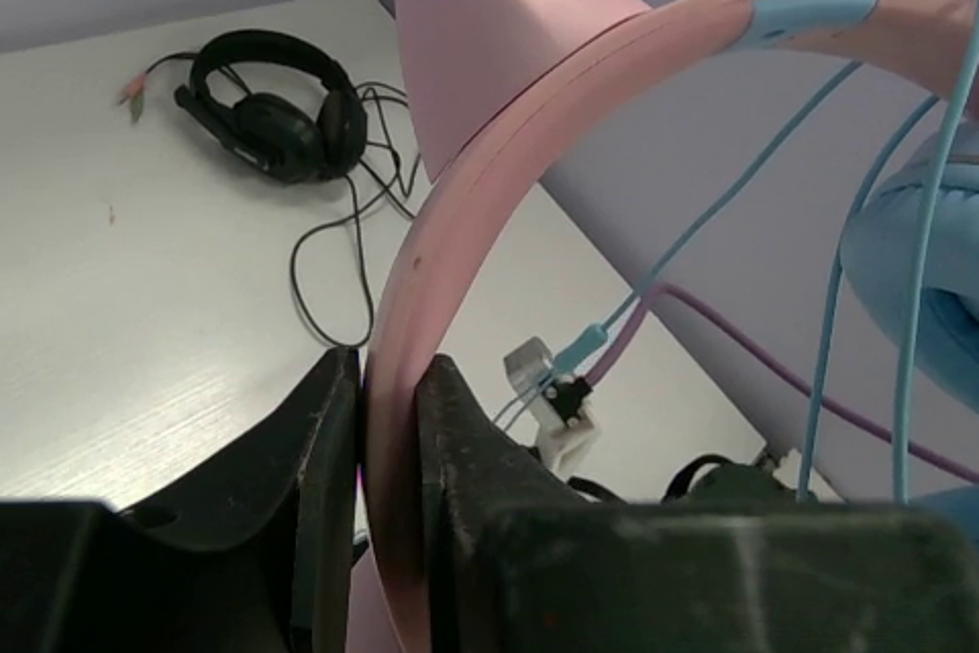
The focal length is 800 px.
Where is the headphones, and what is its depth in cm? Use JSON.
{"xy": [294, 145], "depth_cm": 70.0}
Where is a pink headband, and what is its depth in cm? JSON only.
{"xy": [525, 47], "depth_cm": 13.4}
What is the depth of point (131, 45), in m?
0.761
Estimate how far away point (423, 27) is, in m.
0.148
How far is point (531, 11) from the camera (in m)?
0.135
